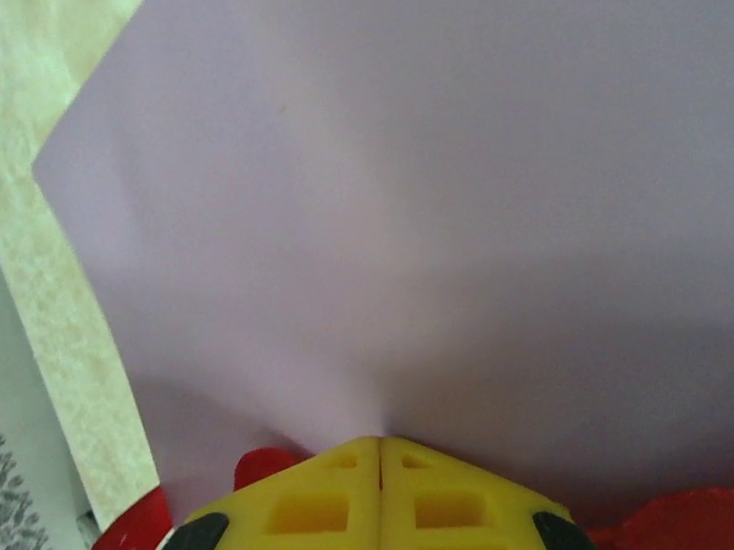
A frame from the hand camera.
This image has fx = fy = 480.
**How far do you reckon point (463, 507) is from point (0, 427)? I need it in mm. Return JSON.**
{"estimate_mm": 673}

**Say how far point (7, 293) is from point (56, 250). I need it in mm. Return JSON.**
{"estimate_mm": 271}

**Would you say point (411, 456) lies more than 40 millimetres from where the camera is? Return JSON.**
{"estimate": true}

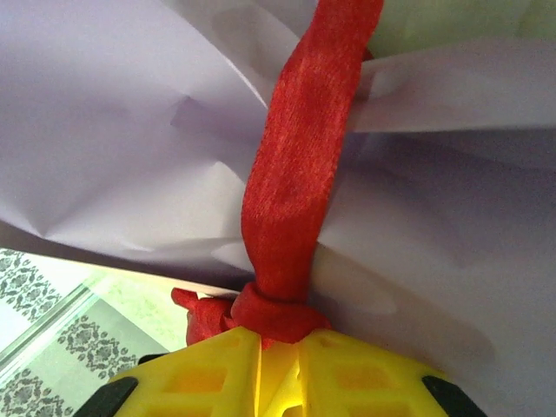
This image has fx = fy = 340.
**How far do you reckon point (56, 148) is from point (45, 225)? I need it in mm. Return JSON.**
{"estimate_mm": 30}

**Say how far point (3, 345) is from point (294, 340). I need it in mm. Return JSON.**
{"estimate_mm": 813}

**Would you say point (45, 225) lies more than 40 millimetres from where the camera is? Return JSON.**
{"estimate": true}

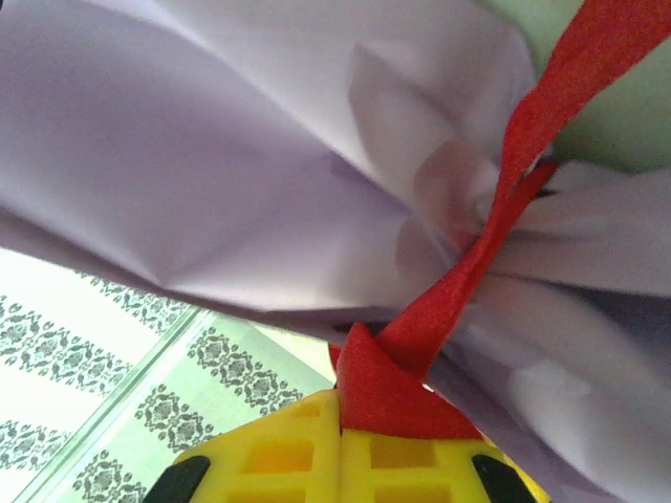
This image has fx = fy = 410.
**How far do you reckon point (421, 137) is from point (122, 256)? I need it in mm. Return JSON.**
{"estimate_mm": 93}

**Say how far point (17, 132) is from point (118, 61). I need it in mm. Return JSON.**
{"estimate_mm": 35}

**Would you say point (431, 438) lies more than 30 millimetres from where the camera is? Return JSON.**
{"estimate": true}

